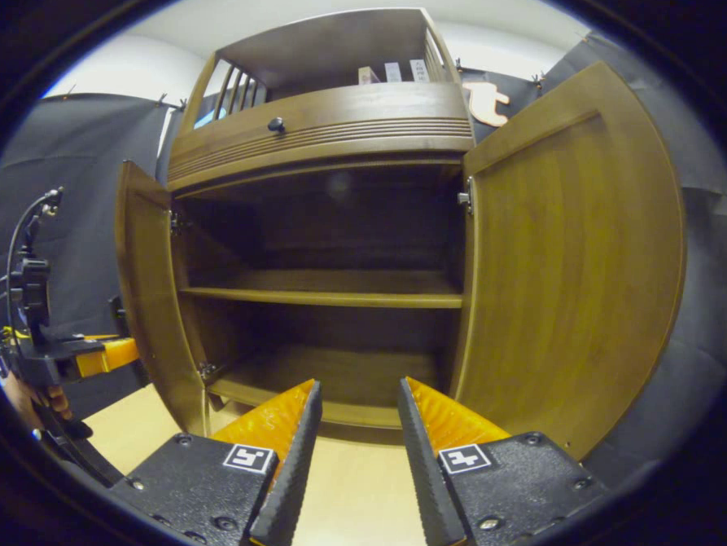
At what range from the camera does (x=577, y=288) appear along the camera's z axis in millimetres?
123

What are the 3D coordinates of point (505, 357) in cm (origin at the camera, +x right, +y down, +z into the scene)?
(14.7, 9.7, 22.8)

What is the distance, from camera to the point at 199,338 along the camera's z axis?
20.22 inches

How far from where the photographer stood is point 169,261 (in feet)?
1.41

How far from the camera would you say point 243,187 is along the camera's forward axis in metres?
0.45

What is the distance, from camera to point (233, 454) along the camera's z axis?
0.190 feet

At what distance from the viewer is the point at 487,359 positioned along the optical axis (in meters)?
0.27

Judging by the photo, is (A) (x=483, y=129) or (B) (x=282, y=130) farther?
(A) (x=483, y=129)

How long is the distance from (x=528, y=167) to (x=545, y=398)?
0.21 meters

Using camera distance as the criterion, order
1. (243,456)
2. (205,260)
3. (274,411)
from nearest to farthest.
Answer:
(243,456), (274,411), (205,260)

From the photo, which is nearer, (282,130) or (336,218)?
(282,130)

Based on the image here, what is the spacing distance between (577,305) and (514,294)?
97 millimetres

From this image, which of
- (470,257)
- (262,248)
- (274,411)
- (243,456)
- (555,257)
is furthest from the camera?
(262,248)

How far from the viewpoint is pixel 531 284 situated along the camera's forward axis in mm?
186

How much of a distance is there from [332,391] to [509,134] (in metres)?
0.62

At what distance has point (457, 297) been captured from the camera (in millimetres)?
379

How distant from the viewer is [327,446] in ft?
1.50

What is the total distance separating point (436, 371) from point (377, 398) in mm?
193

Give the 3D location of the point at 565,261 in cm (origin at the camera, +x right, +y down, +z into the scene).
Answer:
(13.5, -1.0, 13.7)

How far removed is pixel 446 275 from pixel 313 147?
0.40 metres

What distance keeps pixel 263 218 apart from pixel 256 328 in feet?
1.29

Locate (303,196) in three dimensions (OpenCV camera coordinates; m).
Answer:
(-0.173, -0.251, 0.712)
